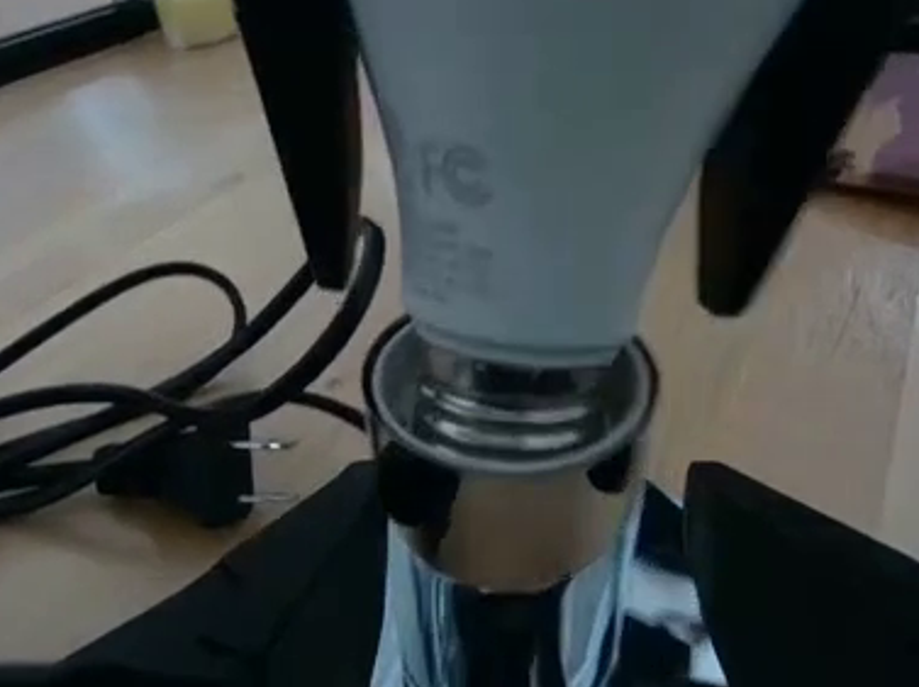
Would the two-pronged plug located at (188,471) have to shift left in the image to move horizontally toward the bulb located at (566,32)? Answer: no
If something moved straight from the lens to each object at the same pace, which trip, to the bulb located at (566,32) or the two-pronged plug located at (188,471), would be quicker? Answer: the bulb
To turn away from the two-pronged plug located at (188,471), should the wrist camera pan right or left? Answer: right
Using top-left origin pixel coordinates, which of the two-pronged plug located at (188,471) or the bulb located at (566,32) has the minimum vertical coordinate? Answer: the bulb
